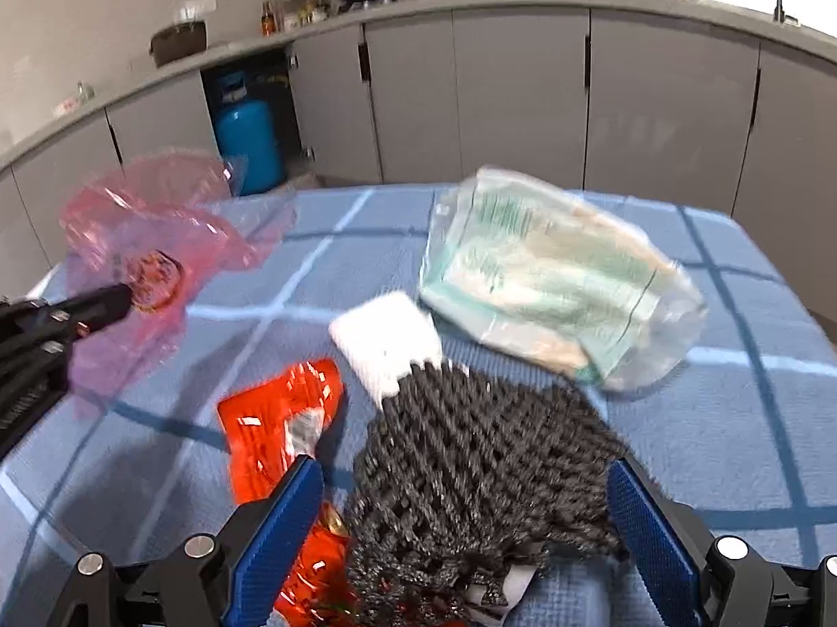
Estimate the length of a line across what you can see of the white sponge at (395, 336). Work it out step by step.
Real size ≈ 5.1 cm
Edges: (350, 367), (428, 315)
Apparent size = √((428 − 350)² + (367 − 315)²) = 94 px
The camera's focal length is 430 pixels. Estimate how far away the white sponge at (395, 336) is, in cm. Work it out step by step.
Distance = focal length × real size / apparent size = 430 × 5.1 / 94 = 23.3 cm
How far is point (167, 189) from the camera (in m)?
0.147
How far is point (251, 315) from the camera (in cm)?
27.3
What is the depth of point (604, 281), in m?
0.204
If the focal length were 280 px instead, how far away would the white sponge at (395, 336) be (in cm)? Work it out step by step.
Distance = focal length × real size / apparent size = 280 × 5.1 / 94 = 15.2 cm
